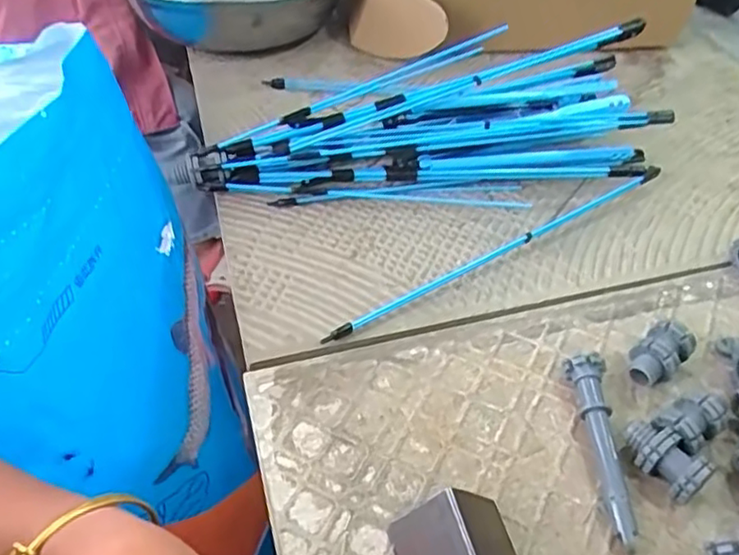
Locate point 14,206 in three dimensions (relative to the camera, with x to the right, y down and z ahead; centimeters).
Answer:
(-19.5, -3.9, 35.6)

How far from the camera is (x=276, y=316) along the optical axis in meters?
0.368

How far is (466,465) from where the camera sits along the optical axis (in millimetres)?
308

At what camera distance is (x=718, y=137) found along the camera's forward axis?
0.497 m

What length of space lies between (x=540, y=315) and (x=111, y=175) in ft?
1.033

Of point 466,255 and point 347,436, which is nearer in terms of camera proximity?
point 347,436

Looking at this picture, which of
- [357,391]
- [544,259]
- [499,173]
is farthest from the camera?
[499,173]

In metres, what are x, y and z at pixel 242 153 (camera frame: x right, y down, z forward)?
(-0.082, -0.080, 0.418)

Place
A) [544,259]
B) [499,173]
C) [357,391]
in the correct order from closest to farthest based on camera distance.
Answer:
[357,391] → [544,259] → [499,173]

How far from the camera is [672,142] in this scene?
491 mm

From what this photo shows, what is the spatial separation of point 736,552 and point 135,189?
1.491 feet

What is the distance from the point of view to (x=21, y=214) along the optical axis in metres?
0.361

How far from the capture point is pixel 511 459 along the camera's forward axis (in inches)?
12.19

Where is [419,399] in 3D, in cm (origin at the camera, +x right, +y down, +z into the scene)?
(2.6, 6.3, 33.3)

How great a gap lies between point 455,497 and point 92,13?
38.65 inches

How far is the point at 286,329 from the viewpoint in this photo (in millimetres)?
359

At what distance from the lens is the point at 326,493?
296 mm

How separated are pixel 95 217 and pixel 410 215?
0.213 m

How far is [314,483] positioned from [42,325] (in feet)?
0.669

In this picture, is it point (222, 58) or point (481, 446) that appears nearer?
point (481, 446)

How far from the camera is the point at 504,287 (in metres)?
0.383

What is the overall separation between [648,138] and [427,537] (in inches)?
14.25

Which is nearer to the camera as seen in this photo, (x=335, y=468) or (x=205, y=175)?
(x=335, y=468)
